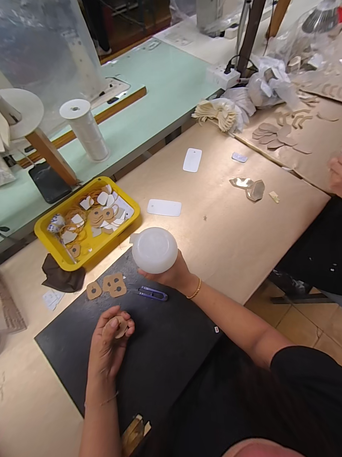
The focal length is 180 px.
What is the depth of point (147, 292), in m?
0.423
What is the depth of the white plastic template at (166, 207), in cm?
55.1
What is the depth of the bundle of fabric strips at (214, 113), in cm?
66.3
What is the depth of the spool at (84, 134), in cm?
53.2
